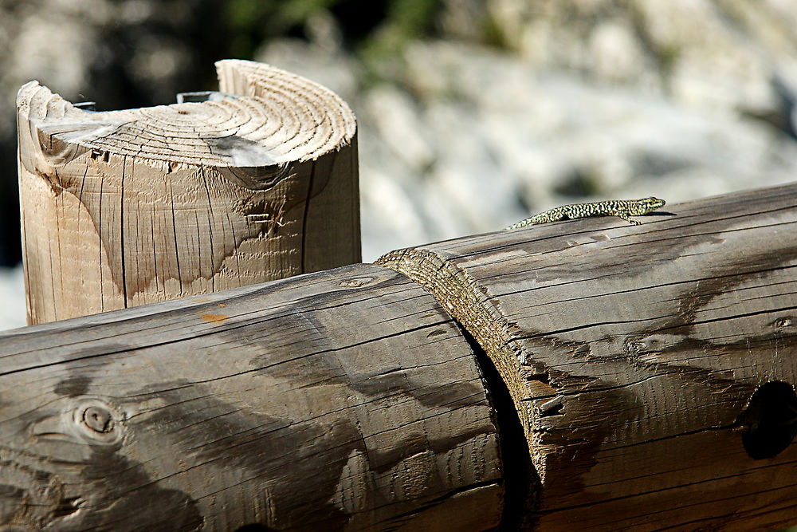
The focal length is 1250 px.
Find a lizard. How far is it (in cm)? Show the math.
Location: (596, 210)
Edges: (507, 228), (663, 202)
Apparent size = √((663 - 507)² + (228 - 202)²) = 158 px
Actual size ≈ 7.1 cm
Distance from the camera = focal length × actual size / apparent size = 1250 × 7.1 / 158 = 56.2 cm
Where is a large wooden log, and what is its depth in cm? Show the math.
Location: (184, 192)
Edges: (24, 221), (356, 161)
Apparent size = √((356 - 24)² + (221 - 161)²) = 337 px
Actual size ≈ 13.4 cm
Distance from the camera = focal length × actual size / apparent size = 1250 × 13.4 / 337 = 49.7 cm
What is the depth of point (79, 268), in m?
0.498
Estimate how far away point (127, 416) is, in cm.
39.1
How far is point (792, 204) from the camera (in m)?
0.516
